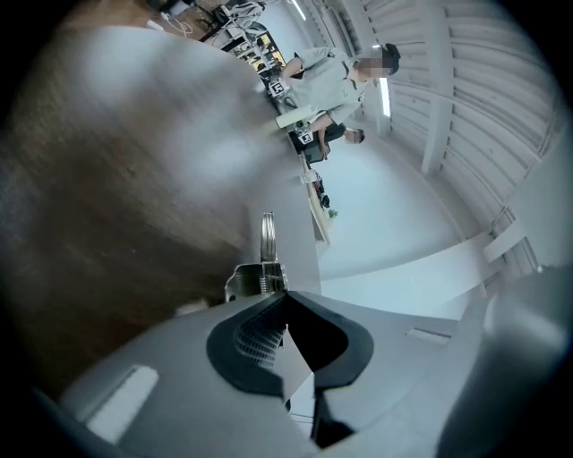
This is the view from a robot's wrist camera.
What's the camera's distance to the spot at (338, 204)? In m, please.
approx. 2.146 meters
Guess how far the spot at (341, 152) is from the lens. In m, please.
approx. 2.736 meters
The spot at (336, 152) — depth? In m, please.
approx. 2.807 meters
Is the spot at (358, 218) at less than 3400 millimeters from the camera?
yes
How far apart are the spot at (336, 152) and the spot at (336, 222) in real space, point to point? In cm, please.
approx. 187.5 centimeters
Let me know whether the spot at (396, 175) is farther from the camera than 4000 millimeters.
no
